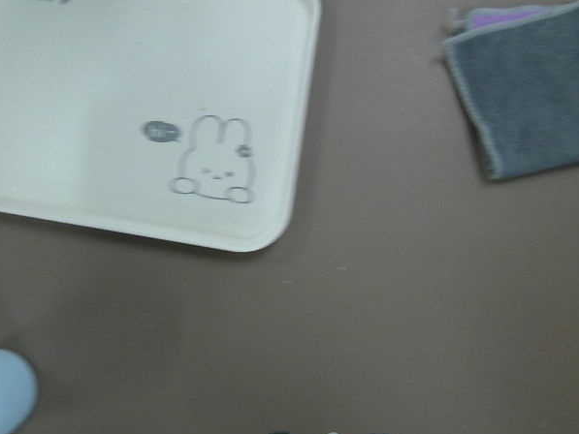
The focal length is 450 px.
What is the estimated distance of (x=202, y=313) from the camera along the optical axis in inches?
12.68

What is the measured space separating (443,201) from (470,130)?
0.194ft

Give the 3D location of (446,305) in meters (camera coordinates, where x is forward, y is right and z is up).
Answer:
(0.323, 0.113, -0.064)

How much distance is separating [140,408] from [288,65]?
272 mm

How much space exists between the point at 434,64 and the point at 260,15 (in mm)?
139

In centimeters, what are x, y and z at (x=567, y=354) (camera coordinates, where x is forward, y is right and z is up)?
(32.0, 19.9, -9.8)

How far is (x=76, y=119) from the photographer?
13.24 inches

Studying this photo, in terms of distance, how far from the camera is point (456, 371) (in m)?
0.318

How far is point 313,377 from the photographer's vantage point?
1.041 feet

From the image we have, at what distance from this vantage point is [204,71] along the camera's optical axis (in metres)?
0.341

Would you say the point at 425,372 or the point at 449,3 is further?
the point at 449,3

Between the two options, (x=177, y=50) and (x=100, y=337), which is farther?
(x=177, y=50)

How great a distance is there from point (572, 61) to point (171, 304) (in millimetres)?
349

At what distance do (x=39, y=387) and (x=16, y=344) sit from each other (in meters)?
0.034

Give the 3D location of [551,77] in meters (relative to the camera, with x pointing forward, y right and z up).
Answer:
(0.333, 0.196, 0.105)

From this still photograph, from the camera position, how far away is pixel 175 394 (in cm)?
31.6

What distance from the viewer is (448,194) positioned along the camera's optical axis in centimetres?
33.2

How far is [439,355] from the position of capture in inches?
12.57

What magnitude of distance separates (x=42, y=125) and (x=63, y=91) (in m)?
0.030

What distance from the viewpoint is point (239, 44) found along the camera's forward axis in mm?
343

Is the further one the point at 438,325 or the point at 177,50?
the point at 177,50
